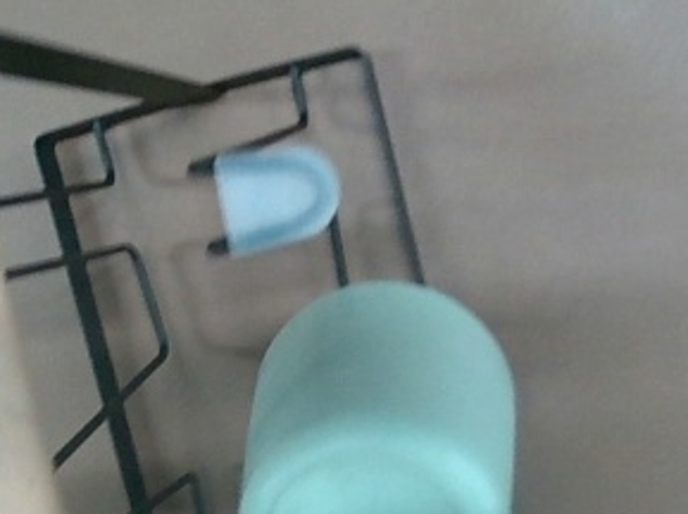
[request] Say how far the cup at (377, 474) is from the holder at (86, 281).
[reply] Straight line: 20.5 cm.
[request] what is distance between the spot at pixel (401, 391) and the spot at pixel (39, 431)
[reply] Approximately 7.4 cm.
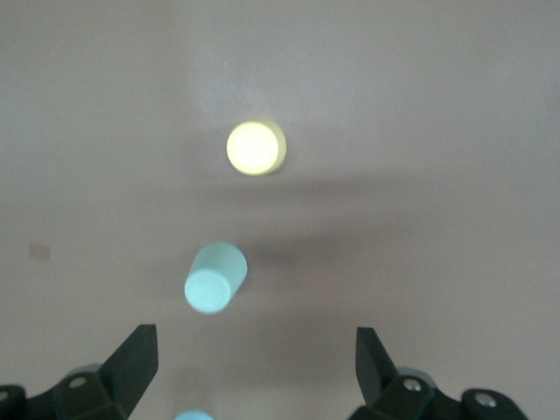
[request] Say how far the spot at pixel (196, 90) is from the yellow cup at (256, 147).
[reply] Straight line: 13.5 cm.
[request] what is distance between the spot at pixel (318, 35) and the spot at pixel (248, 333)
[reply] Approximately 42.1 cm.
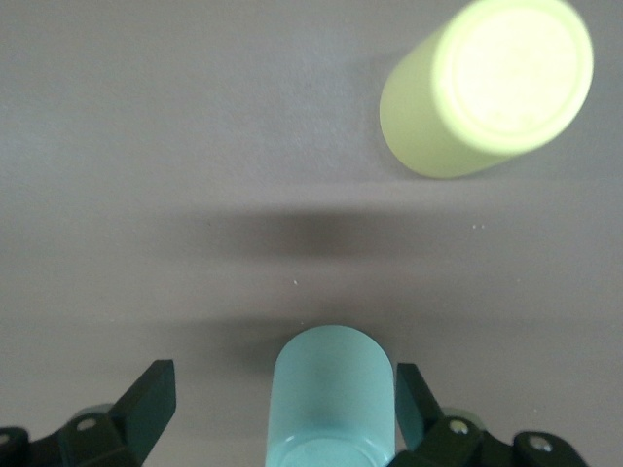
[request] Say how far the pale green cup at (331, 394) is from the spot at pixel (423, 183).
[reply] Straight line: 12.5 cm.
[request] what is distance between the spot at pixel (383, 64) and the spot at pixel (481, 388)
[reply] Approximately 20.5 cm.
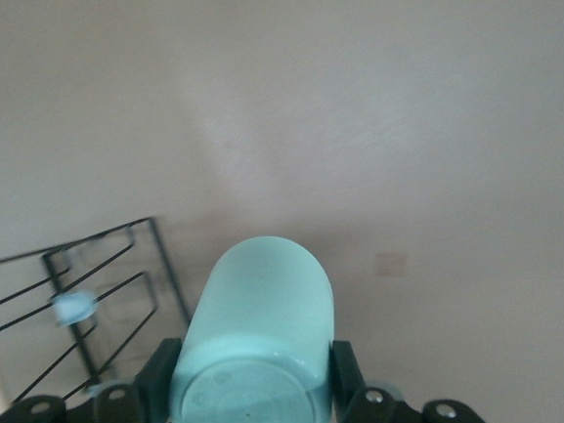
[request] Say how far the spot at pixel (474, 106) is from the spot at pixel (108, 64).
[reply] Straight line: 36.0 cm.
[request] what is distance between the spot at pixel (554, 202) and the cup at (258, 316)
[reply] Approximately 34.9 cm.
